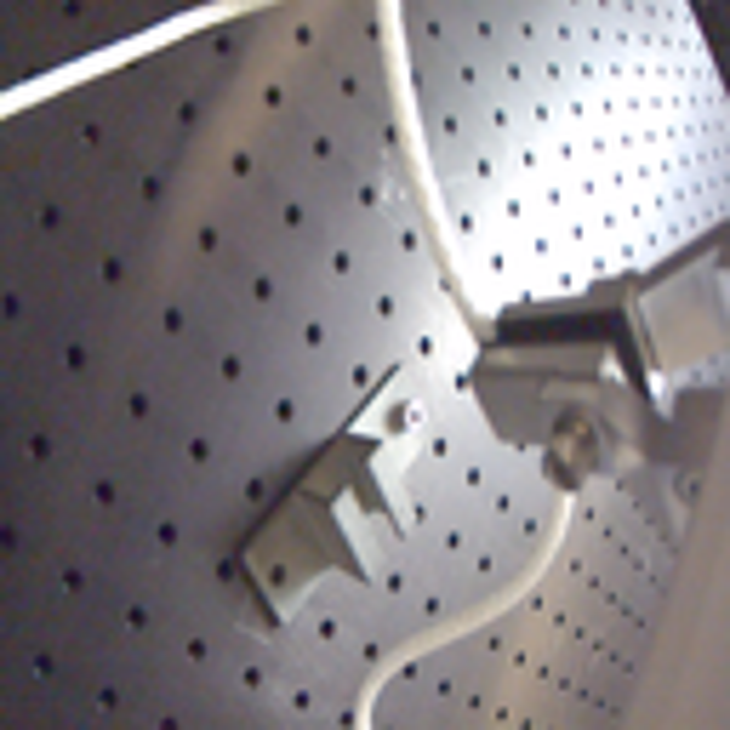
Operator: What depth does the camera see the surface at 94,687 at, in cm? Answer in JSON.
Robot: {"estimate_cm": 17.9}
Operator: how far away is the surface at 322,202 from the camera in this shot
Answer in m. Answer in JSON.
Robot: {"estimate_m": 0.227}
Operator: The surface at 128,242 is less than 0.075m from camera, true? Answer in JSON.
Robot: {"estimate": false}
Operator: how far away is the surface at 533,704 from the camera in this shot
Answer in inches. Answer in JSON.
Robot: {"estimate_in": 12.3}
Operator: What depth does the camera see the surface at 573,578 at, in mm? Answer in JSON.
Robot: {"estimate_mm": 328}
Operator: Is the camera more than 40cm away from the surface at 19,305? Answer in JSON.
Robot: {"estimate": false}
